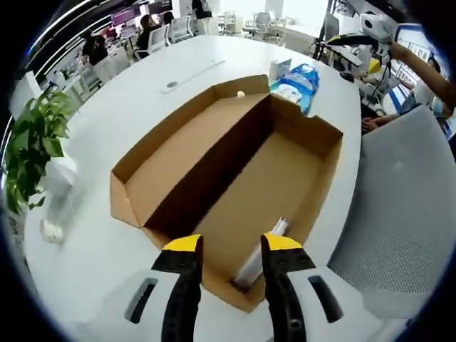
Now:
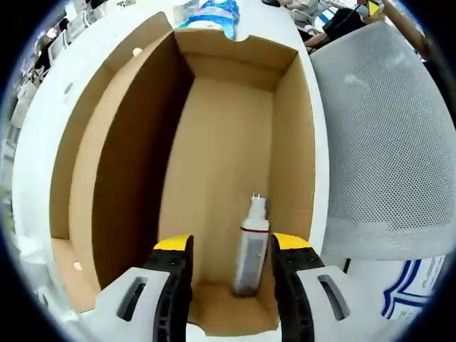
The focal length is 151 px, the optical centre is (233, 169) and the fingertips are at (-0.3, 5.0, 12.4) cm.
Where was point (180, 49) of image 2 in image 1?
[271, 106]
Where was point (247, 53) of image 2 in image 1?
[311, 126]
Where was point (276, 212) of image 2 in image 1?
[290, 233]
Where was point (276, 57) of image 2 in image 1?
[328, 135]
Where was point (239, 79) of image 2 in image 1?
[302, 142]
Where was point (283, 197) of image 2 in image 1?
[300, 223]
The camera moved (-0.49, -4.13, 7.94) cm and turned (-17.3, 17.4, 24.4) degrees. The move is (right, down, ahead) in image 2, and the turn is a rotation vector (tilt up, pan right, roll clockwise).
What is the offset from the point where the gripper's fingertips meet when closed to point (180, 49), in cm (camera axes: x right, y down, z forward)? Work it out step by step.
Same point in image 1: (271, 106)
Lens distortion: too large to triangulate
Depth by eye: about 13.5 cm
Right of the camera: about -6.6 cm
Down from the camera: about -14.9 cm
From the fingertips = (right, down, depth) - fingertips = (-6.6, -14.9, 13.5) - (-0.3, 5.0, 12.4) = (-6.3, -19.9, 1.1) cm
Is that point where the fingertips would close? no
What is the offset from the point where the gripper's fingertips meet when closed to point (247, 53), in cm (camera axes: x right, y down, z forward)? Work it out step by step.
Same point in image 1: (311, 126)
Lens distortion: too large to triangulate
Depth by eye: about 14.2 cm
Right of the camera: about 1.7 cm
Down from the camera: about -14.1 cm
From the fingertips = (right, down, depth) - fingertips = (1.7, -14.1, 14.2) - (-0.3, 5.0, 12.4) = (2.0, -19.1, 1.8) cm
Is that point where the fingertips would close? no
